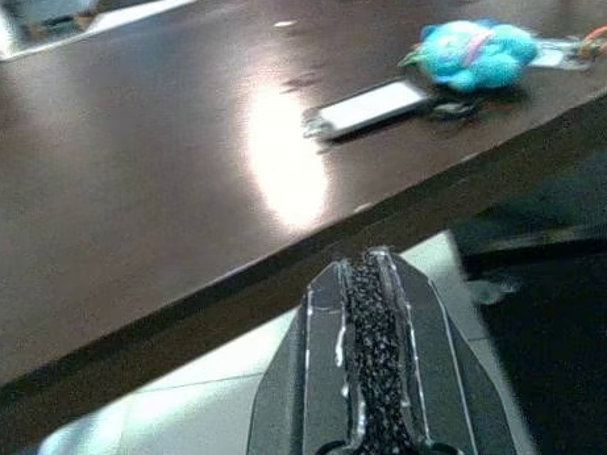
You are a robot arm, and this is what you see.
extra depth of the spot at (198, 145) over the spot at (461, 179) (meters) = 0.106
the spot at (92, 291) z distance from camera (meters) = 0.309
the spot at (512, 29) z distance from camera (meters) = 0.375
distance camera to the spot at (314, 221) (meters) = 0.309
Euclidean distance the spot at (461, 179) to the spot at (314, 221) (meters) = 0.095
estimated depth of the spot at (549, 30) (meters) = 0.448
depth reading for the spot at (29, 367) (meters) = 0.269
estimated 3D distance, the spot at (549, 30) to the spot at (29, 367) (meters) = 0.453
